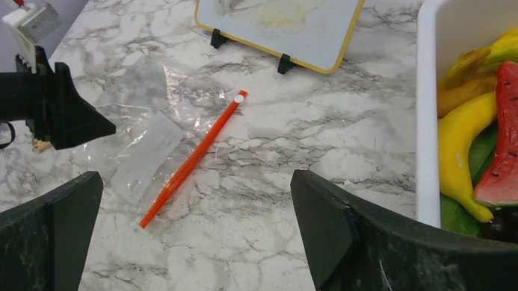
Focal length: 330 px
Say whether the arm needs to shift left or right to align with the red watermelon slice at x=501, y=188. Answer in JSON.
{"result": "right"}
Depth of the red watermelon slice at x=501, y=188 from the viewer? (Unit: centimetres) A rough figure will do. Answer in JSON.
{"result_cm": 28}
